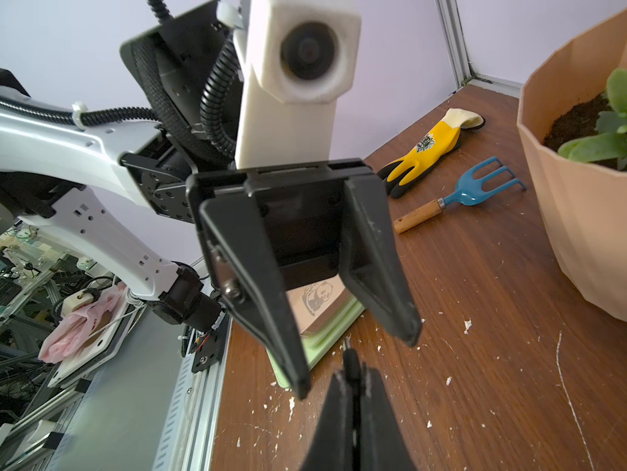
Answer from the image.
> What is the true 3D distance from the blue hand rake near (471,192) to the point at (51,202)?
Roughly 548mm.
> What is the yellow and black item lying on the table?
A work glove
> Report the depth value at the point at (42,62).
Roughly 566mm.
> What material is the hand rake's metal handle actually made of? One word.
Wood
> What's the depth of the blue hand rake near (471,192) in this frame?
Roughly 368mm.
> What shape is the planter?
It is a faceted, many-sided pot that narrows toward the bottom.
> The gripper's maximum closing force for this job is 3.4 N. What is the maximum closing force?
The maximum closing force is 3.4 N.
